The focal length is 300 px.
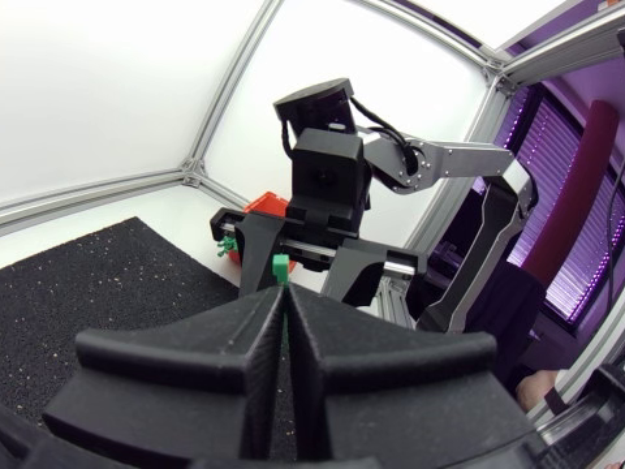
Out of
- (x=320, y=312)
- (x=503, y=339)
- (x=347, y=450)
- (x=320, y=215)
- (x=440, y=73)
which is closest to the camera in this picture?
(x=347, y=450)

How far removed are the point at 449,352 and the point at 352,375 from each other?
0.016 meters

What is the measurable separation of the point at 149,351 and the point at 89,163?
623mm

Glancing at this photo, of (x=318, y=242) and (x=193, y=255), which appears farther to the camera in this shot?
(x=193, y=255)

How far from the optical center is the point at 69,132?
37.1 centimetres

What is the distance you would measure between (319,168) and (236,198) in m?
0.717

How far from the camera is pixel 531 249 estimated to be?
200.0 centimetres

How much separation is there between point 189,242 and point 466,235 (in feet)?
5.823

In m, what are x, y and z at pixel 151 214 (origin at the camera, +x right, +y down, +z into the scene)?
(-0.363, -0.041, 0.598)

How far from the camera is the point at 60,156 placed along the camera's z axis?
37.6cm

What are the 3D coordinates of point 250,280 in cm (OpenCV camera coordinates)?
(-3.6, 2.8, 17.1)

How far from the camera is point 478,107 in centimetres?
71.8

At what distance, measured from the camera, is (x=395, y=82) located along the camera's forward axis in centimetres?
73.8

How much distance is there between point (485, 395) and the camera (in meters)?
0.036

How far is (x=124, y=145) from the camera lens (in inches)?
21.34

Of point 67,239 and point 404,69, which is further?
point 404,69

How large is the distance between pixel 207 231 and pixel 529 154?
114.29 inches

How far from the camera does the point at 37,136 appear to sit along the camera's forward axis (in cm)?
30.0

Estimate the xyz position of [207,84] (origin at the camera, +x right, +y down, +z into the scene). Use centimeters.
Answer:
(-29.0, -42.2, 71.5)

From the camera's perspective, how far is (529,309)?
0.971 meters

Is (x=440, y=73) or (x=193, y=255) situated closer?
(x=193, y=255)

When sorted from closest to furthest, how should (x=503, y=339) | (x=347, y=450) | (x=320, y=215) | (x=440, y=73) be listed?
1. (x=347, y=450)
2. (x=320, y=215)
3. (x=440, y=73)
4. (x=503, y=339)

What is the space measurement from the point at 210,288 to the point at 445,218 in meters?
0.662
